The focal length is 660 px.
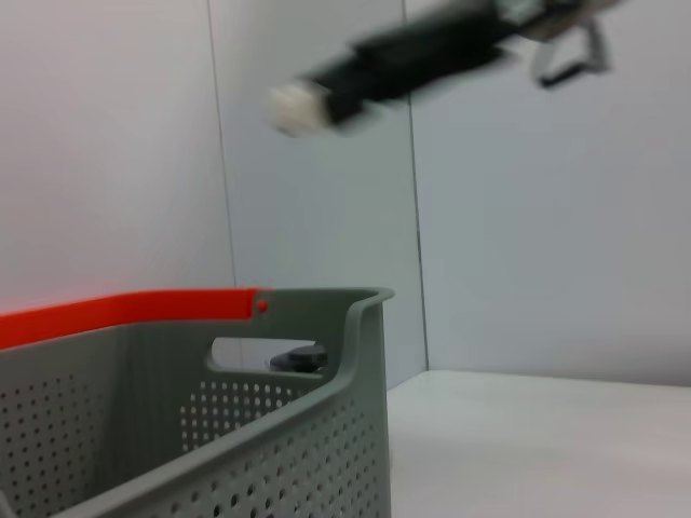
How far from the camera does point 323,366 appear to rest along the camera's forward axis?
22.19 inches

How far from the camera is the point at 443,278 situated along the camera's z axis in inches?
36.72

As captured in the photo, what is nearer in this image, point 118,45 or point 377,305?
point 377,305

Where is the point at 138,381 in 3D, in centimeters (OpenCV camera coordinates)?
(-15.7, 9.3, 52.1)

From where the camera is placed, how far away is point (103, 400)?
19.85 inches

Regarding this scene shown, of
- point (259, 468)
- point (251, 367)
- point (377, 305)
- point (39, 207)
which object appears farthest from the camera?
point (251, 367)

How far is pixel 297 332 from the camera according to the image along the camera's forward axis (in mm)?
468

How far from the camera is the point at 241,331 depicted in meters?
0.494

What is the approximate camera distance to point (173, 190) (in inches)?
22.74

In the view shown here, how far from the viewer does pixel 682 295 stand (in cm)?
78.6

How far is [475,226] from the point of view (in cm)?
89.7

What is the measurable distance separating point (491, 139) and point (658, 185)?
0.208 meters

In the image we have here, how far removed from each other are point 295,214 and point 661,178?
43.3 cm

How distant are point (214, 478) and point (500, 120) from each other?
70.6 centimetres

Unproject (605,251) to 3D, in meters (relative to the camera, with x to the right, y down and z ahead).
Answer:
(0.331, -0.015, 0.822)

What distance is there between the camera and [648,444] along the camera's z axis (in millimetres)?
626

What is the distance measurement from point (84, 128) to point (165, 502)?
13.91 inches

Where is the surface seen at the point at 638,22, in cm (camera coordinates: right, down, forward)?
(34.7, -28.0, 76.7)

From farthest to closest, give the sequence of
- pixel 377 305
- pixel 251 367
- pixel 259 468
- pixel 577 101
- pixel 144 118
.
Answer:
pixel 577 101 > pixel 251 367 > pixel 144 118 > pixel 377 305 > pixel 259 468

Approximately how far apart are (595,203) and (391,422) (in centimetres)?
36.9

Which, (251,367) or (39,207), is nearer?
(39,207)

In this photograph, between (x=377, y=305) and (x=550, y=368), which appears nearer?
(x=377, y=305)

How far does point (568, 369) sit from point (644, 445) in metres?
0.244
